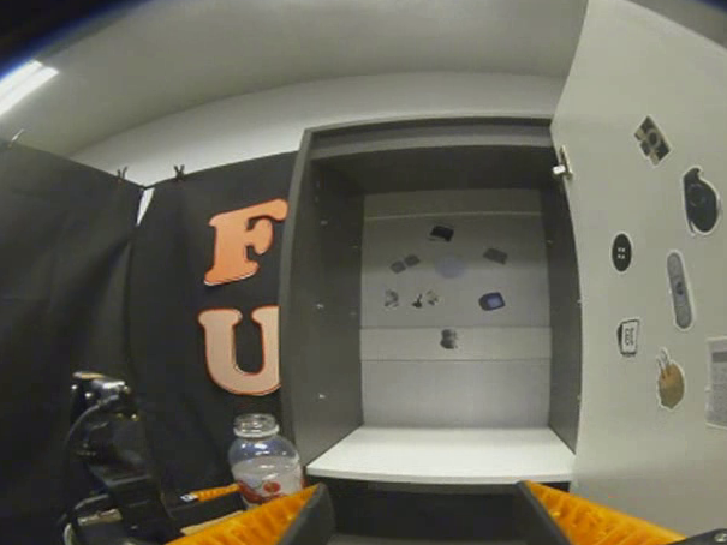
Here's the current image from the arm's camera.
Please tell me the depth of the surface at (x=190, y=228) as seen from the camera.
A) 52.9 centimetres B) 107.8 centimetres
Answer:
B
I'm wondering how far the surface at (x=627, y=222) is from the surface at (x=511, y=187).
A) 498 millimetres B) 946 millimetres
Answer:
A
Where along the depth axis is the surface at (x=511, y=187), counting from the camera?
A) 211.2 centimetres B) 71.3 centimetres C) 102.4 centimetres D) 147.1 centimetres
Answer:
B
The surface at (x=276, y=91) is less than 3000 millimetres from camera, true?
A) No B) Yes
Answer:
B
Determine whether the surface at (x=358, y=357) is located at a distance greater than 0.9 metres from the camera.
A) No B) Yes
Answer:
A
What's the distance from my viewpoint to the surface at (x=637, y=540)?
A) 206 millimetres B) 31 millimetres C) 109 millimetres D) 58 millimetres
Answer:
D
